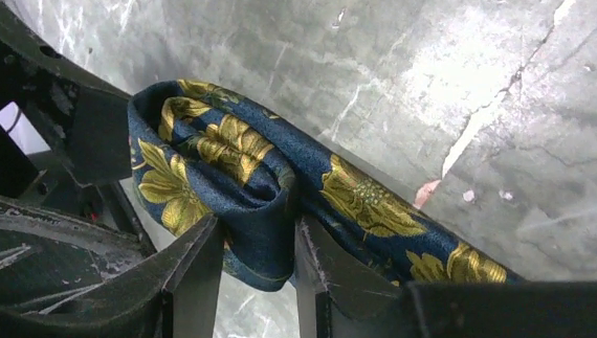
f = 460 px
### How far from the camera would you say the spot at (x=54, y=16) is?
360 millimetres.

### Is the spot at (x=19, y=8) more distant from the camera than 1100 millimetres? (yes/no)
No.

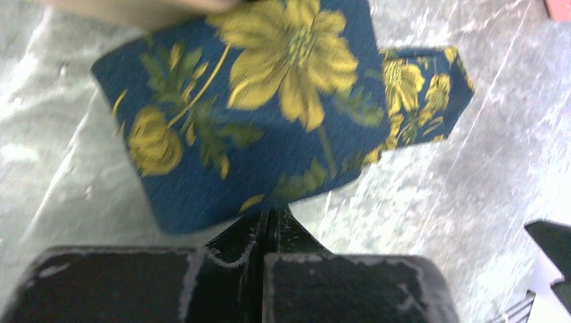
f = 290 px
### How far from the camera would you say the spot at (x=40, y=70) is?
92 millimetres.

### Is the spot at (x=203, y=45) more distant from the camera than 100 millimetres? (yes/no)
No.

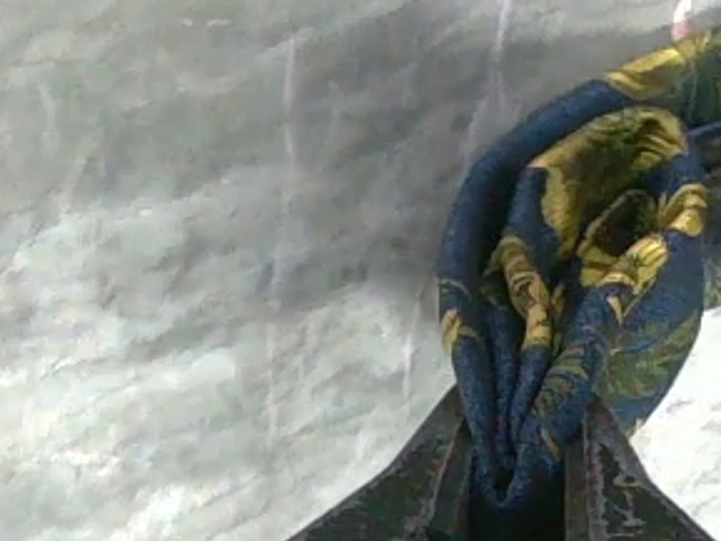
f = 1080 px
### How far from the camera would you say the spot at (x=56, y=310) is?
163 millimetres.

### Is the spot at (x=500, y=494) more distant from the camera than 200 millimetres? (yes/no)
No.

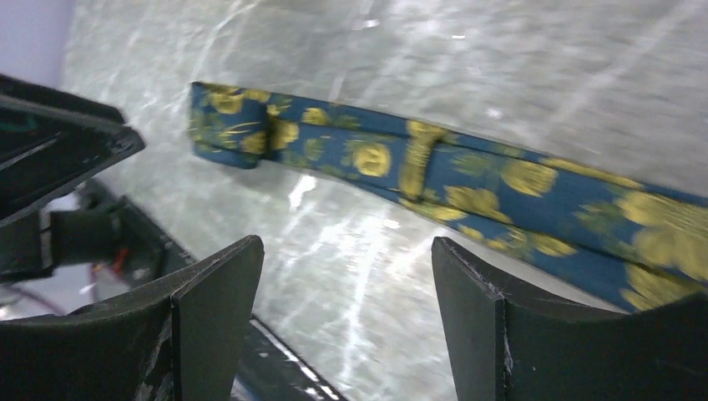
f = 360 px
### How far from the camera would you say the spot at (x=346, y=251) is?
267 millimetres.

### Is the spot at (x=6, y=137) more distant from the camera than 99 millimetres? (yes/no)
Yes.

